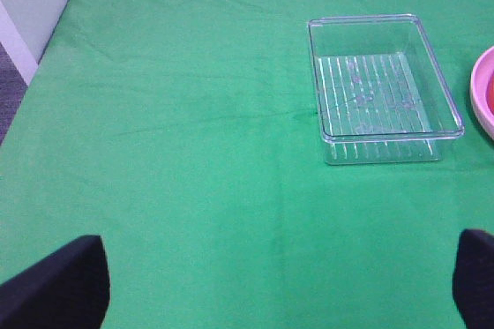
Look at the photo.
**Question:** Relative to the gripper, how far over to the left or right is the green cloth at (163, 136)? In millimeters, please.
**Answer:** 122 mm to the left.

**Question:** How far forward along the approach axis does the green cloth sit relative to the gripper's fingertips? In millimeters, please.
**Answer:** 347 mm.

